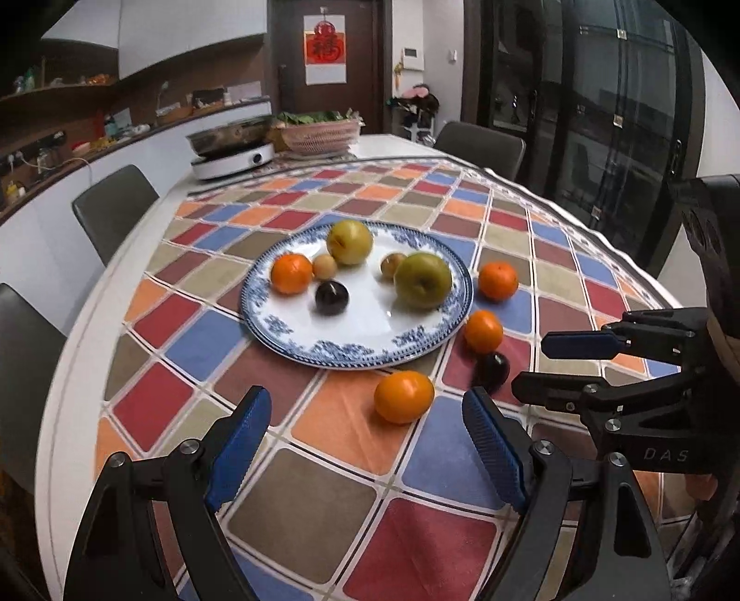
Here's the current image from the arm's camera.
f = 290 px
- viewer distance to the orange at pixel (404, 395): 16.0 centimetres.
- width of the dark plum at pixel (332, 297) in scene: 2.8 centimetres.
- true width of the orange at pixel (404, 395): 3.6 centimetres.
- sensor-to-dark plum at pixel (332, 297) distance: 23.0 centimetres.
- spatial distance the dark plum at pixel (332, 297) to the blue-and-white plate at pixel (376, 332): 4.5 centimetres.
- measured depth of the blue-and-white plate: 22.4 centimetres.
